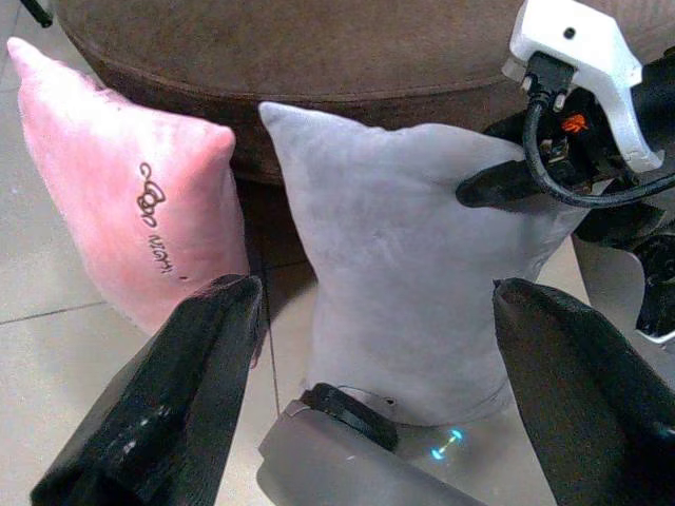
nearer of pixel 444,91 and pixel 553,330 ... Pixel 553,330.
nearer of pixel 475,76 and pixel 493,186 ... Pixel 493,186.
nearer of pixel 541,215 and pixel 598,364 ... Pixel 598,364.
Distance (pixel 541,215, pixel 553,330) ... 0.239 m.
sensor-to-pixel 439,151 distance ... 0.280 m.
point-to-point distance pixel 444,91–pixel 493,186 ... 0.104 m.
true distance pixel 598,364 to pixel 475,76 ... 0.306 m.
